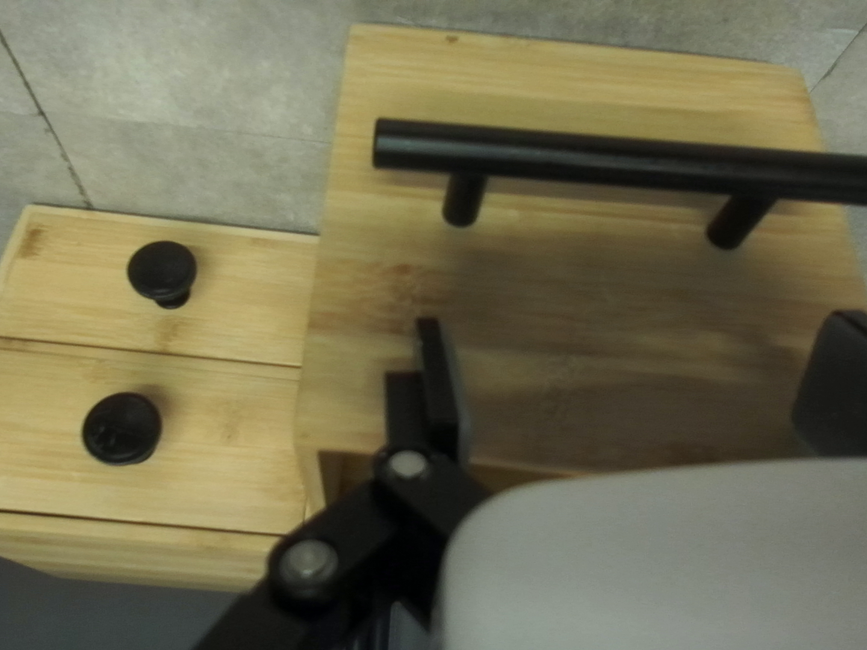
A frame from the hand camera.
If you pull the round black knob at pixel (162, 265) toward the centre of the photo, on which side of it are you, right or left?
right

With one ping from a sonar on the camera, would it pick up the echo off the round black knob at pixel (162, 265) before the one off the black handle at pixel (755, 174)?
no

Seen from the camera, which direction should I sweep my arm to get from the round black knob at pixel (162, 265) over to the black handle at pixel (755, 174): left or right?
right

